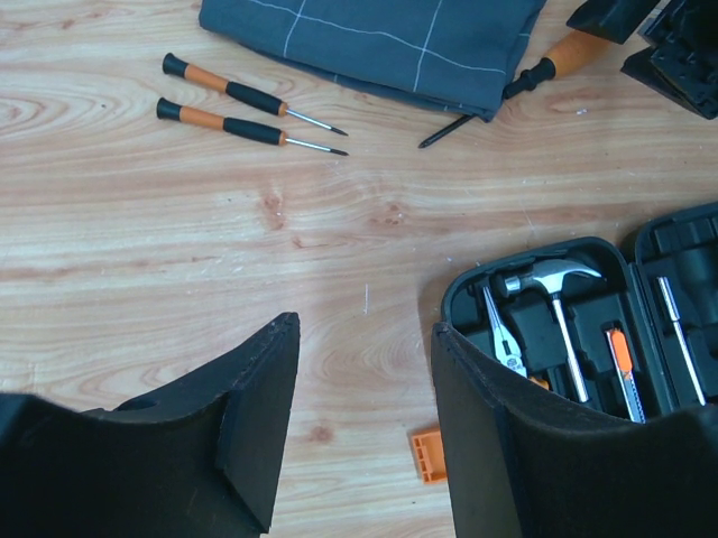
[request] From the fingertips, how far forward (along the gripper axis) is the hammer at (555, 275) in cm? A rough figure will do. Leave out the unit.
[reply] 13
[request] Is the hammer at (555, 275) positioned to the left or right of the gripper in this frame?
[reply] right
